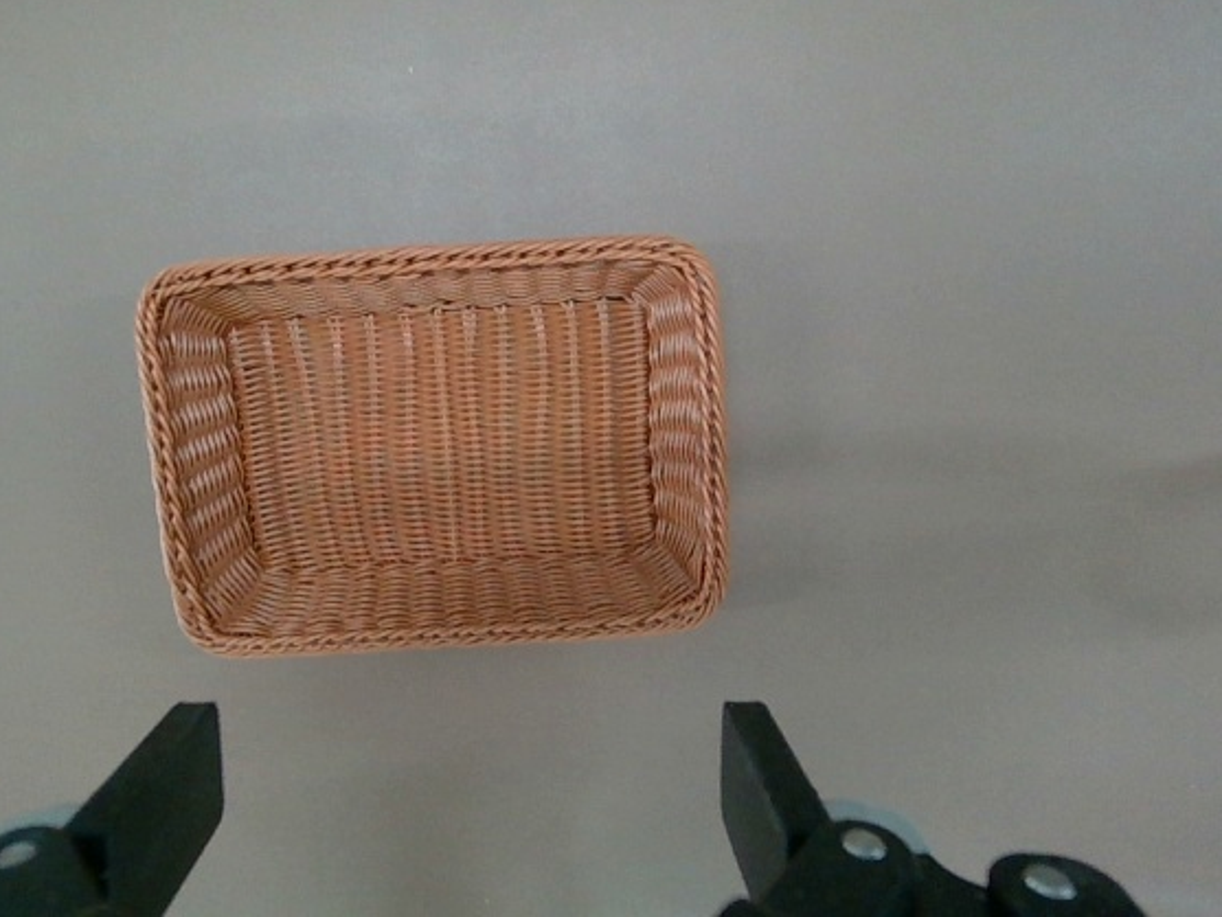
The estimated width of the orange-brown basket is 24.1 cm.
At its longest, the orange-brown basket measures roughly 33.7 cm.
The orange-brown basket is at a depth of 56.4 cm.
